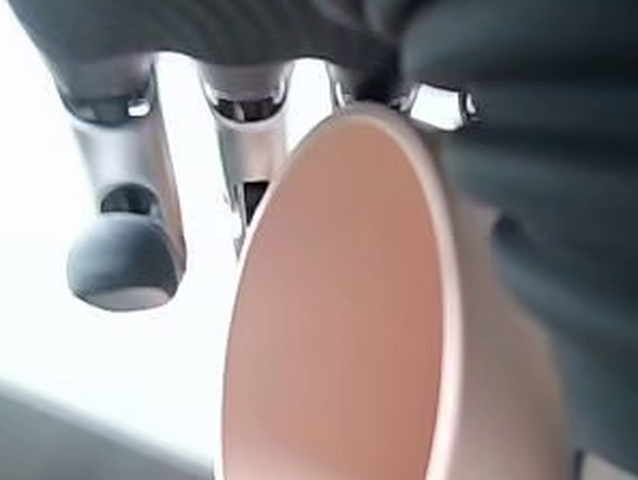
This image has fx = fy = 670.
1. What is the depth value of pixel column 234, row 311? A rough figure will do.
The estimated depth of pixel column 234, row 311 from the camera is 0.16 meters.
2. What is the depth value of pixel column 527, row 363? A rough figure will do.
The estimated depth of pixel column 527, row 363 from the camera is 0.08 meters.
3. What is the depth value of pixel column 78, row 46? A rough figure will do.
The estimated depth of pixel column 78, row 46 from the camera is 0.10 meters.
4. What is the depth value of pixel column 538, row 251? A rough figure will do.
The estimated depth of pixel column 538, row 251 from the camera is 0.06 meters.
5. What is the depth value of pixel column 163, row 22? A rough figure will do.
The estimated depth of pixel column 163, row 22 from the camera is 0.09 meters.
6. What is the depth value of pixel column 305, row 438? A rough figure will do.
The estimated depth of pixel column 305, row 438 from the camera is 0.15 meters.
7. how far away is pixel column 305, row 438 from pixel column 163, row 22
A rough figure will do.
In the real scene, pixel column 163, row 22 and pixel column 305, row 438 are separated by 0.10 meters, point to point.
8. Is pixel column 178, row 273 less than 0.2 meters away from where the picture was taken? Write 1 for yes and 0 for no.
1
